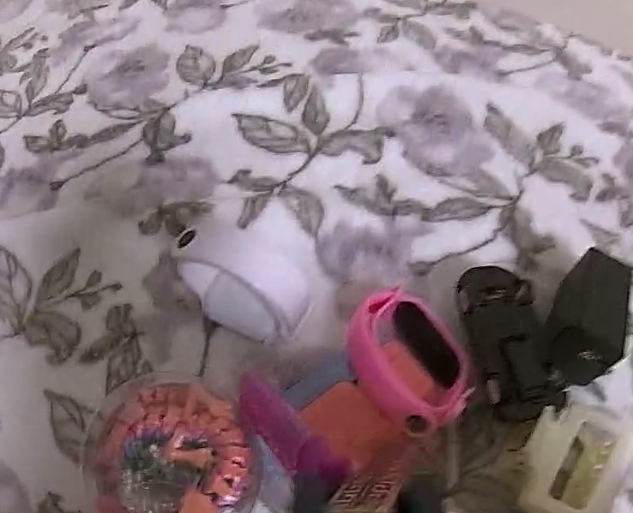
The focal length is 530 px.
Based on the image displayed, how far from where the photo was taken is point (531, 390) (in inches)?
7.65

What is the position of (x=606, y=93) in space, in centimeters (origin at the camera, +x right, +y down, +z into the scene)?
(21.3, -13.3, 34.4)

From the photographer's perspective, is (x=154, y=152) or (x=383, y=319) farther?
(x=154, y=152)

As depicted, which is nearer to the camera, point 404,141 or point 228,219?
point 228,219

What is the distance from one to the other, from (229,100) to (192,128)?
0.03m

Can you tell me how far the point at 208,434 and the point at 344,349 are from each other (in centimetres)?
6.6

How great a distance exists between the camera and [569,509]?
0.17m

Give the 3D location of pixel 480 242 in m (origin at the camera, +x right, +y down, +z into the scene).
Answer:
(0.084, -0.009, 0.262)

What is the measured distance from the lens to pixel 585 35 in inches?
15.44

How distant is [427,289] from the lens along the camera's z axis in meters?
0.25

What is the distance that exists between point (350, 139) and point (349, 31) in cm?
11.9

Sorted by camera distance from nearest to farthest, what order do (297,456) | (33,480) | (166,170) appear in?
(297,456) → (33,480) → (166,170)

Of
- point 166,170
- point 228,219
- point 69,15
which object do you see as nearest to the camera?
point 228,219

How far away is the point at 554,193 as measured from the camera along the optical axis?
0.28m

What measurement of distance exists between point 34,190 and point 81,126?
5.3 centimetres

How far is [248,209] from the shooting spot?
25.7 centimetres

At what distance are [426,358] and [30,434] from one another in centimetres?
18.2

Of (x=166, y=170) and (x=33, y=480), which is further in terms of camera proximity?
(x=166, y=170)

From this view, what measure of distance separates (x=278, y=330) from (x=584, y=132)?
24.3 centimetres

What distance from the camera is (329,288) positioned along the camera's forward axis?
0.24 metres

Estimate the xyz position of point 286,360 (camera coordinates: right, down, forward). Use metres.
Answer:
(-0.013, 0.045, 0.226)

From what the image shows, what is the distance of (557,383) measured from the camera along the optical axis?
19.9 cm

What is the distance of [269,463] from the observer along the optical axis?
19.9 cm
